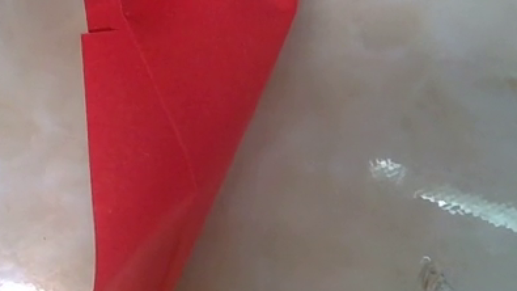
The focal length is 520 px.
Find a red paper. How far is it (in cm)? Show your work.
Location: (182, 46)
Opposite edges: (84, 58), (244, 129)
Size in pixels = √((244 − 84)² + (129 − 58)²) = 175 px
Real size ≈ 4.0 cm
Distance from the camera = focal length × real size / size in pixels = 520 × 4.0 / 175 = 11.9 cm
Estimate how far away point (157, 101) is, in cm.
11.3
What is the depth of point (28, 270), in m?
0.128
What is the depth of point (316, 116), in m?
0.113
